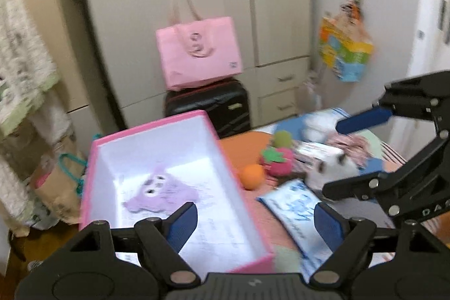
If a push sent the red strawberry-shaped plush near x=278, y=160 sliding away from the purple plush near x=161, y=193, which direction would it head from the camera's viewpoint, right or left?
right
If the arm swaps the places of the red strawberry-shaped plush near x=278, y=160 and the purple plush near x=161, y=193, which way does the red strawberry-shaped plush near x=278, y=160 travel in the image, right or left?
left
